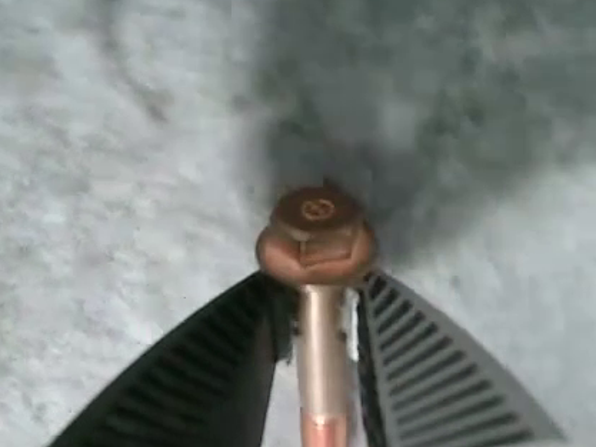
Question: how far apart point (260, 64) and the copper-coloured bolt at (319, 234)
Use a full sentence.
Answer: Going straight from point (260, 64) to the copper-coloured bolt at (319, 234) covers 0.029 m.

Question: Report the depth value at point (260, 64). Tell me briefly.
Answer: The range from the camera to point (260, 64) is 0.104 m.

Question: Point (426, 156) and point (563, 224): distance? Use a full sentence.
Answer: Measured in 3D, the distance from point (426, 156) to point (563, 224) is 0.029 m.

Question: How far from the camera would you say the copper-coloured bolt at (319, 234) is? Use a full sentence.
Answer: The photo places the copper-coloured bolt at (319, 234) at a depth of 0.105 m.

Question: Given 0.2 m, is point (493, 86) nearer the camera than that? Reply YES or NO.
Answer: YES

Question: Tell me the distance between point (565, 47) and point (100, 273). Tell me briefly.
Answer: Between point (565, 47) and point (100, 273), the distance is 0.093 m.

